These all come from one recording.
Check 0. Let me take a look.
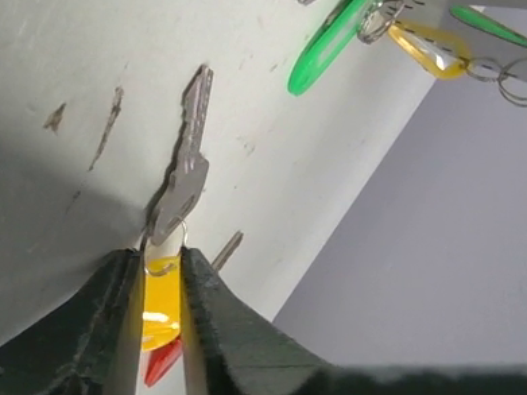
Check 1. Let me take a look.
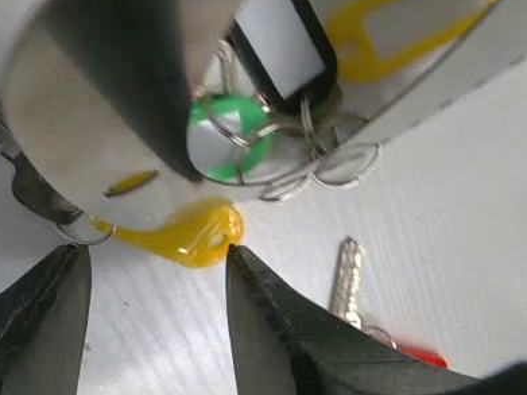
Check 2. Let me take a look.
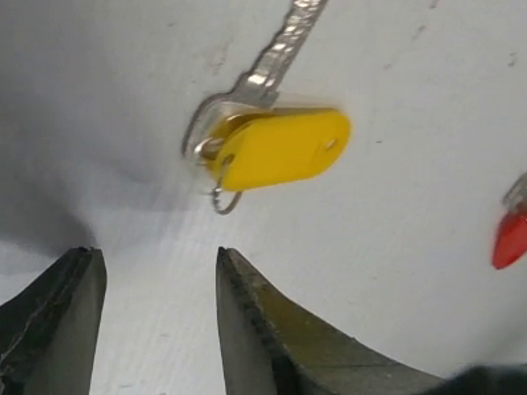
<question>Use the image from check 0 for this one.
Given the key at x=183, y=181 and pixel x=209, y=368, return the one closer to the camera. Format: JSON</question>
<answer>{"result": "pixel x=209, y=368"}</answer>
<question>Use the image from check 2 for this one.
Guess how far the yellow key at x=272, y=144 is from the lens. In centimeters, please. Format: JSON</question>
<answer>{"result_cm": 14.2}</answer>
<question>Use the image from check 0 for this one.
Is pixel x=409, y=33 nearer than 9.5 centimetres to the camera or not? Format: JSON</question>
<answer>{"result": false}</answer>
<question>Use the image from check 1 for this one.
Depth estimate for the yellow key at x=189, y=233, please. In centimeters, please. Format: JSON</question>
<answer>{"result_cm": 14.8}</answer>
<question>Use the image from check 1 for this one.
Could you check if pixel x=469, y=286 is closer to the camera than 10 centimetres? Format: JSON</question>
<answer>{"result": false}</answer>
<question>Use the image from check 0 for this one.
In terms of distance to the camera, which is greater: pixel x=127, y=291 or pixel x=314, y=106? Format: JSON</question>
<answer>{"result": "pixel x=314, y=106"}</answer>
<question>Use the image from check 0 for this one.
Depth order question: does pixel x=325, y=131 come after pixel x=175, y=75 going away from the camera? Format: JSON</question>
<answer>{"result": true}</answer>
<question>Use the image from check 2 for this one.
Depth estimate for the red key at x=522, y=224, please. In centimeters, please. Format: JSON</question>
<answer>{"result_cm": 27.0}</answer>
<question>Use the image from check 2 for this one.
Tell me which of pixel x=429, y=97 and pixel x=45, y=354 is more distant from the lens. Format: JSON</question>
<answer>{"result": "pixel x=429, y=97"}</answer>
